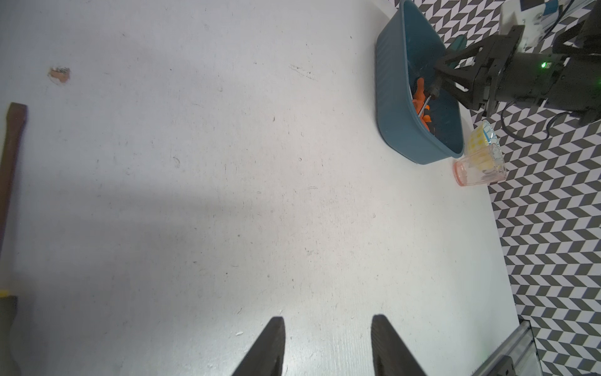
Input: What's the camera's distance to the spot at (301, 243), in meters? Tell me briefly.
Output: The camera sees the spot at (301, 243) at a depth of 0.213m.
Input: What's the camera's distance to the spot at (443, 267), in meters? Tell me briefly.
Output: The camera sees the spot at (443, 267) at a depth of 0.365m.
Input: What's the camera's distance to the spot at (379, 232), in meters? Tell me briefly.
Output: The camera sees the spot at (379, 232) at a depth of 0.287m.
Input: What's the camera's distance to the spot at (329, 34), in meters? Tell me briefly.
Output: The camera sees the spot at (329, 34) at a depth of 0.327m.
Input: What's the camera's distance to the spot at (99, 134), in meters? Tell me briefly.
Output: The camera sees the spot at (99, 134) at a depth of 0.143m.
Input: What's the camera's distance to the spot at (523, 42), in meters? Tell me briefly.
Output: The camera sees the spot at (523, 42) at a depth of 0.292m.
